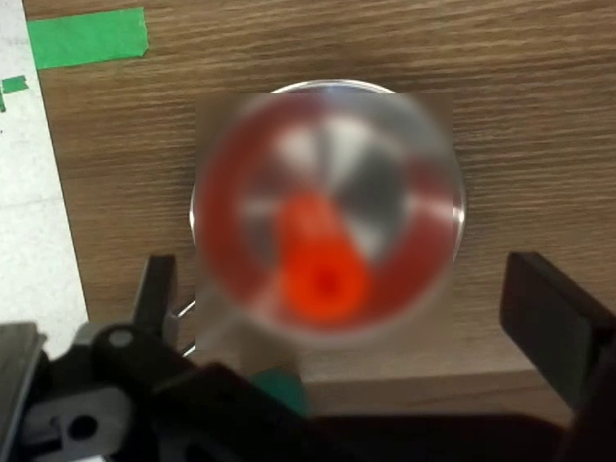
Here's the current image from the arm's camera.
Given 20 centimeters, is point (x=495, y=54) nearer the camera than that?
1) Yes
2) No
2) No
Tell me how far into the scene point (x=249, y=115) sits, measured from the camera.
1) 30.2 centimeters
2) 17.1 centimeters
1) 30.2 centimeters
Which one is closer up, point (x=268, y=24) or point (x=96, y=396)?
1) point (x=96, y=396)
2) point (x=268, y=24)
1) point (x=96, y=396)
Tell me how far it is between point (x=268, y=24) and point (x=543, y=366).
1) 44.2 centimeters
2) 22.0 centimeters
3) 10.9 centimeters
2) 22.0 centimeters
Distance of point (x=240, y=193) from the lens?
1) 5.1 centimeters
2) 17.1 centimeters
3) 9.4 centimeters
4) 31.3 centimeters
4) 31.3 centimeters
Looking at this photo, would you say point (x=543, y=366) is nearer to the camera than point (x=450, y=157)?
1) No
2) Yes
2) Yes
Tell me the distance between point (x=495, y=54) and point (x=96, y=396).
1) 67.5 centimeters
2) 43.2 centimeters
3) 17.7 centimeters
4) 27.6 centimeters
4) 27.6 centimeters
